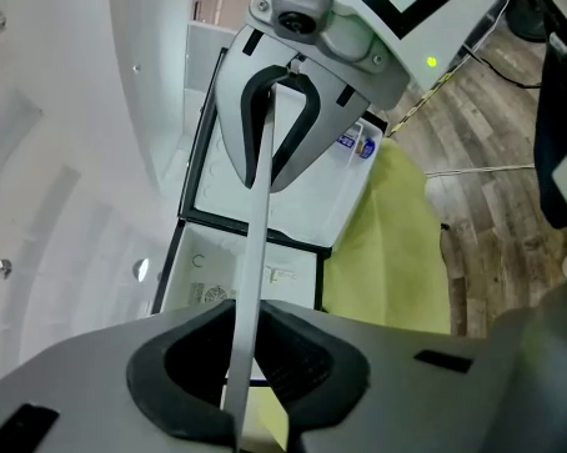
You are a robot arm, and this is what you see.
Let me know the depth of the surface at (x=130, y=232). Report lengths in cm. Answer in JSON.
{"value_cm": 280.8}
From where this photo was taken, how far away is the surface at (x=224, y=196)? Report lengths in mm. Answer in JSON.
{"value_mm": 442}
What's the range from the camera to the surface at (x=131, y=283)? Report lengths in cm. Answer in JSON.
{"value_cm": 281.5}
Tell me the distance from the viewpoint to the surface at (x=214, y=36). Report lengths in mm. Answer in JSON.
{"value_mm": 1827}
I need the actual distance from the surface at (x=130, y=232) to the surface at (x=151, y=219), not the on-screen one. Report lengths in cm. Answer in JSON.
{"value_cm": 50.9}
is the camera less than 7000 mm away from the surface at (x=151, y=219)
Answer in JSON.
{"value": true}
